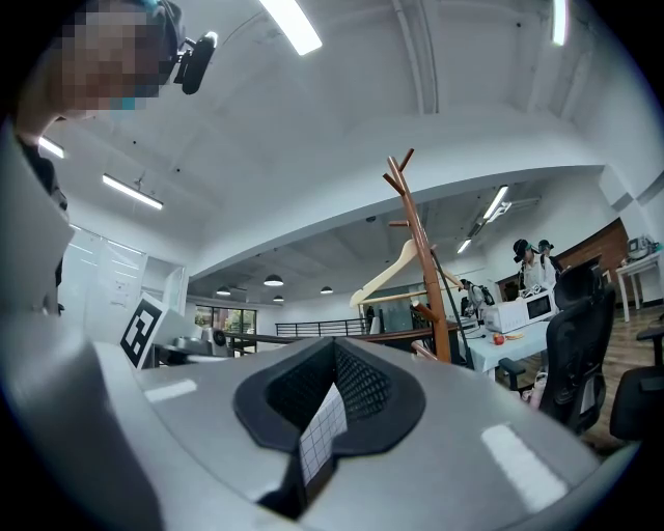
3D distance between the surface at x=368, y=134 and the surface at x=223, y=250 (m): 3.0
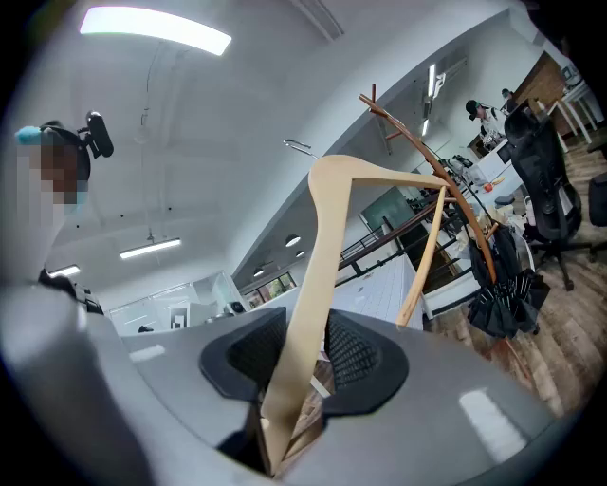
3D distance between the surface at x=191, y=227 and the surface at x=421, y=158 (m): 8.2
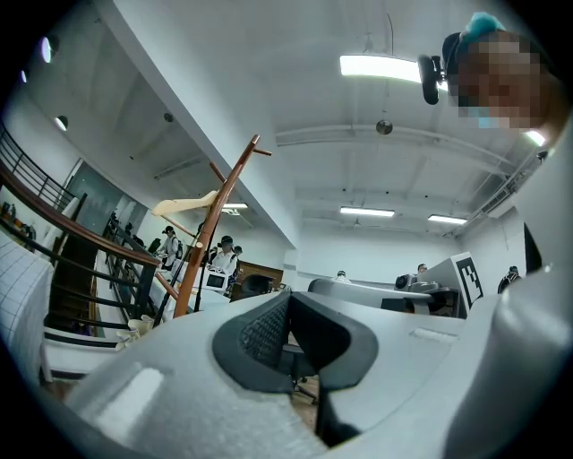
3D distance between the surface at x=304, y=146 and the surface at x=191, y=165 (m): 3.2
